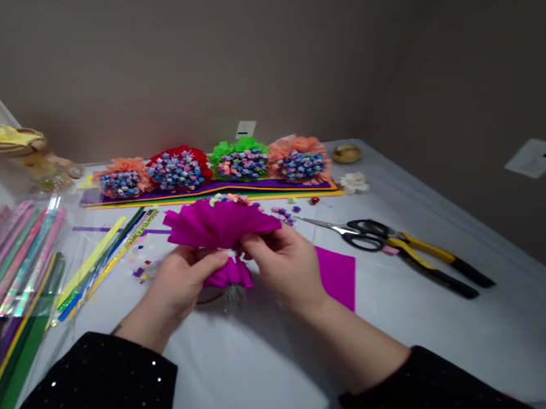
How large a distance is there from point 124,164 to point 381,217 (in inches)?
18.28

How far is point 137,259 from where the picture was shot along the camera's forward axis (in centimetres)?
37.8

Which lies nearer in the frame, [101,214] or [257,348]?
[257,348]

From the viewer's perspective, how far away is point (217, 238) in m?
0.277

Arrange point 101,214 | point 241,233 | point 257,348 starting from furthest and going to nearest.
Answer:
point 101,214 → point 257,348 → point 241,233

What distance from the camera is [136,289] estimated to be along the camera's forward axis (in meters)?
0.349

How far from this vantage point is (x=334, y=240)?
45.8 centimetres

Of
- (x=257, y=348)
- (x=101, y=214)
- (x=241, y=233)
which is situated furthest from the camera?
(x=101, y=214)

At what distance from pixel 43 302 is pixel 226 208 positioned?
1.042 feet

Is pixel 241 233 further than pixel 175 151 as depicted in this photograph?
No

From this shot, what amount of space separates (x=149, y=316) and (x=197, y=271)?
2.95 inches

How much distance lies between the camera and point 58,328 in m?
0.291

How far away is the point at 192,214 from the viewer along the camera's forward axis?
267 millimetres

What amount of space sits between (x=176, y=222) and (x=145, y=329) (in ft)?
0.465

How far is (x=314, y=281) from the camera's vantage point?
295 millimetres

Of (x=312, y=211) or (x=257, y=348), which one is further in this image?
(x=312, y=211)

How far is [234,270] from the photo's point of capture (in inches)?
11.77

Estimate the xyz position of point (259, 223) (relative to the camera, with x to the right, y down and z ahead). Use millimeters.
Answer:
(-15, 25, 277)

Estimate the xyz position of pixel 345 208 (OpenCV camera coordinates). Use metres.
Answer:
(0.121, 0.006, 0.518)

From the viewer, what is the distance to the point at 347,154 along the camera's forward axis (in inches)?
23.94

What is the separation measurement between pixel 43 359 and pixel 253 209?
34.5cm

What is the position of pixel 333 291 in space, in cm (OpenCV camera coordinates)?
(7.2, 15.0, 39.6)

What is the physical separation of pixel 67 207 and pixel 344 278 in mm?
487
